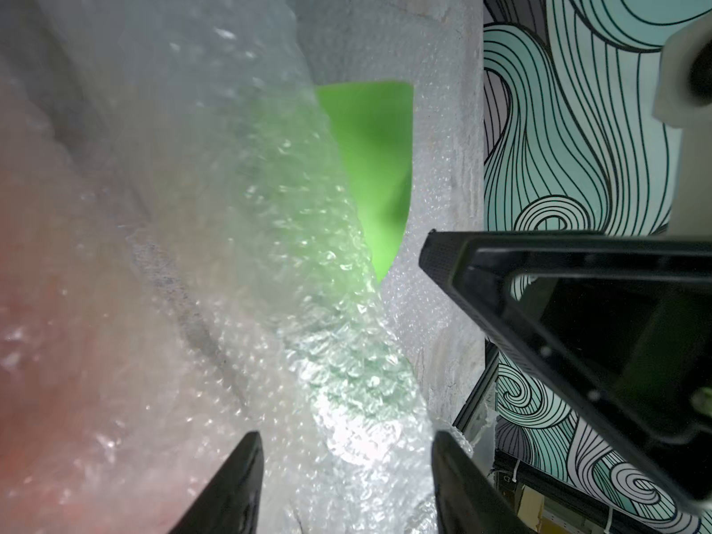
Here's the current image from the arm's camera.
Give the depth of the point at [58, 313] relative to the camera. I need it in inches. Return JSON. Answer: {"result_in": 4.5}
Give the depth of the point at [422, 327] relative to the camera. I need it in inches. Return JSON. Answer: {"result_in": 13.4}
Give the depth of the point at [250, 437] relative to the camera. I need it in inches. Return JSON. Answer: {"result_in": 3.4}
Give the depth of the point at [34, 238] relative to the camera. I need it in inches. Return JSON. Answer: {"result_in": 4.2}
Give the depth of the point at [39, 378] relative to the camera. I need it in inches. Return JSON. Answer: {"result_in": 4.4}
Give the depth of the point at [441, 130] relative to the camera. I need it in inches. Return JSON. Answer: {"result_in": 12.4}
